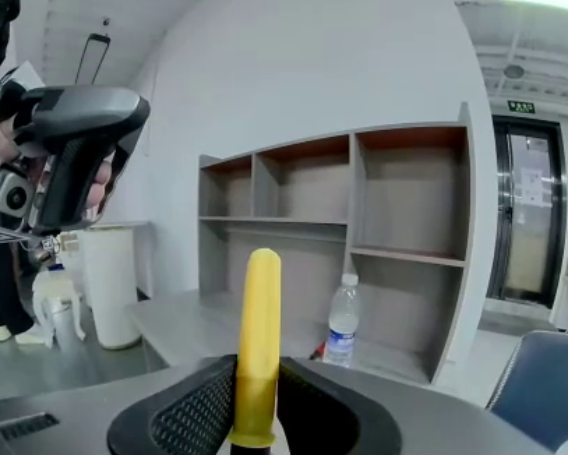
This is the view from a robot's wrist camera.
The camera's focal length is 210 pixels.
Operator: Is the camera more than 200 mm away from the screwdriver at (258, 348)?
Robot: no
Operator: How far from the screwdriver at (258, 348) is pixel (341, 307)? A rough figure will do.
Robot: 355 mm
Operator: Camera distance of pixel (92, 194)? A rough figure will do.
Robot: 118 mm
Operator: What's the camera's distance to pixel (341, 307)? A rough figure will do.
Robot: 406 mm
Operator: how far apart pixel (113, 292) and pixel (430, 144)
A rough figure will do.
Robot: 1413 mm
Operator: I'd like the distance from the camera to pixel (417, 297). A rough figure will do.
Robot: 491 mm
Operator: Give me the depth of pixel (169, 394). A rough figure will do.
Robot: 53 mm
